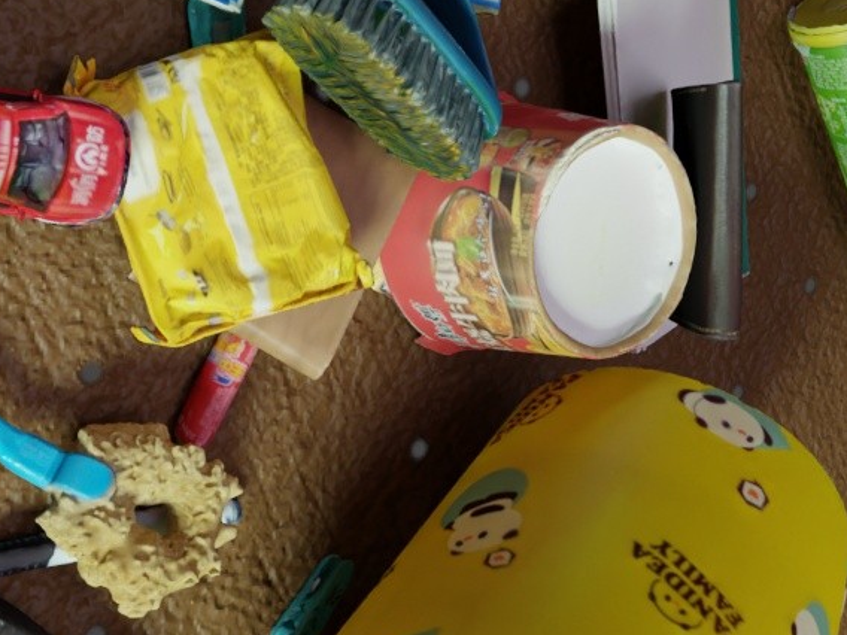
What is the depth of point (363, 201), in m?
0.615
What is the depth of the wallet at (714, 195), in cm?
68.0
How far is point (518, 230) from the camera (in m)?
0.613
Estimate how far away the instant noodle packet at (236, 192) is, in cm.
58.5
